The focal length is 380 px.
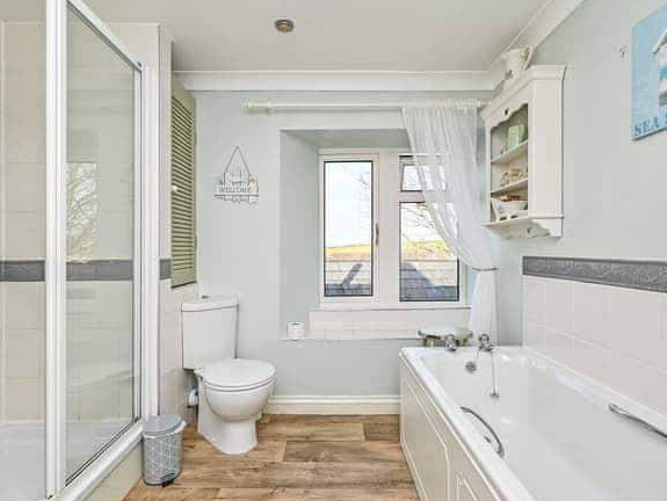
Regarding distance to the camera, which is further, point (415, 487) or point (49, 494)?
point (415, 487)

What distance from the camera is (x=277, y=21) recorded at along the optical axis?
6.36 feet

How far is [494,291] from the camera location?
2.41m

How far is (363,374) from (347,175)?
1.51 metres

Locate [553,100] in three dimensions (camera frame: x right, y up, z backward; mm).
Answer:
(1038, 708, -1794)

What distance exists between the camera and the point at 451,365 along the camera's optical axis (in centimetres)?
201

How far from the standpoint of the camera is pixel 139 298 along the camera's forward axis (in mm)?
1968

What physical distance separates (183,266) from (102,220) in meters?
0.68

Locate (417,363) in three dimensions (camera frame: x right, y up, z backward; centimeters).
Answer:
(40, -55, -185)

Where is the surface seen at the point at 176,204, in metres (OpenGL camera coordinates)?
(-0.94, 0.28, -2.30)

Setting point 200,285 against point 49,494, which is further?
point 200,285

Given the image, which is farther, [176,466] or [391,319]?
[391,319]

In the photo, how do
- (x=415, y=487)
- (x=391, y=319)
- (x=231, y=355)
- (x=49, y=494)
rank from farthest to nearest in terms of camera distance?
(x=391, y=319) → (x=231, y=355) → (x=415, y=487) → (x=49, y=494)

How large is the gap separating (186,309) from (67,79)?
4.32 ft

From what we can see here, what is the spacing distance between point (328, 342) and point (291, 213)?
3.08 feet

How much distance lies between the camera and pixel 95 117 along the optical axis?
169cm

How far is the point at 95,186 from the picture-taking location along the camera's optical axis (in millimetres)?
1706

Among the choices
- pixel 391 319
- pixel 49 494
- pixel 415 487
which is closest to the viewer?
pixel 49 494

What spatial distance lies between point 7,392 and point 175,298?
86 cm

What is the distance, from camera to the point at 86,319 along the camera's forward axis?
1625 mm

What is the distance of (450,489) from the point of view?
1.28 meters

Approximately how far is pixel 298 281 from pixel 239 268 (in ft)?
1.49

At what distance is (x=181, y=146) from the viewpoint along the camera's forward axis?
7.69 ft
